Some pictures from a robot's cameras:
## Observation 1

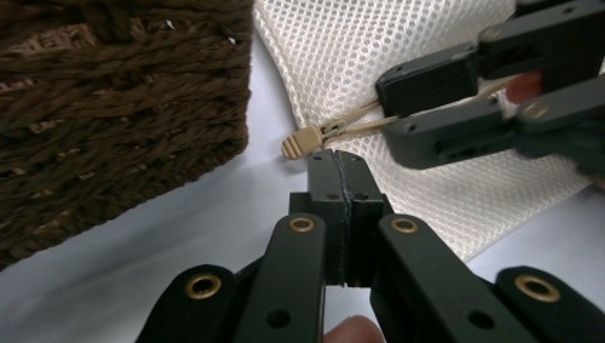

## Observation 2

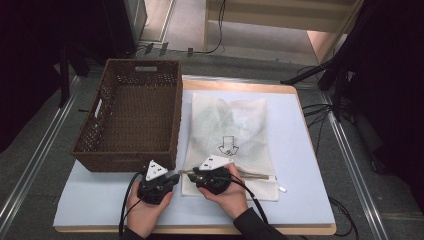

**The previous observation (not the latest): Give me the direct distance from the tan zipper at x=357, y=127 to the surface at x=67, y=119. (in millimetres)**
97

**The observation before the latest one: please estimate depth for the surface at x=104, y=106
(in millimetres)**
70

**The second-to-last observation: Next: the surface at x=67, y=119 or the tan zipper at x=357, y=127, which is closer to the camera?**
surface at x=67, y=119

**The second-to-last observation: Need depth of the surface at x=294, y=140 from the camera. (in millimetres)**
126

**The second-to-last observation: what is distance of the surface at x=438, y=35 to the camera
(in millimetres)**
141

